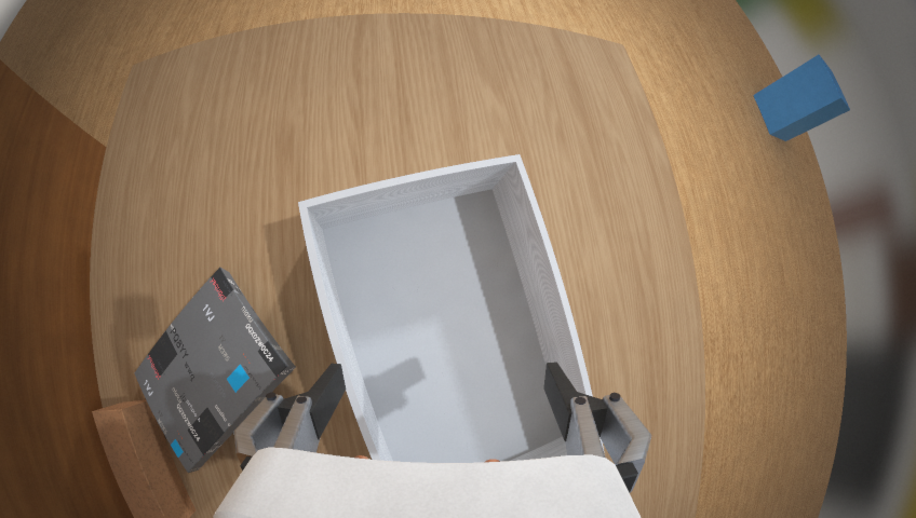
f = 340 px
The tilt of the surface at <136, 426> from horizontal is 90 degrees.
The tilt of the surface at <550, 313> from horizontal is 90 degrees.
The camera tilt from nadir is 15 degrees.
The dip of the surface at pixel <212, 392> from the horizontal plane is 15 degrees.
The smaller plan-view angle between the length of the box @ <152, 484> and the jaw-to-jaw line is 76 degrees.
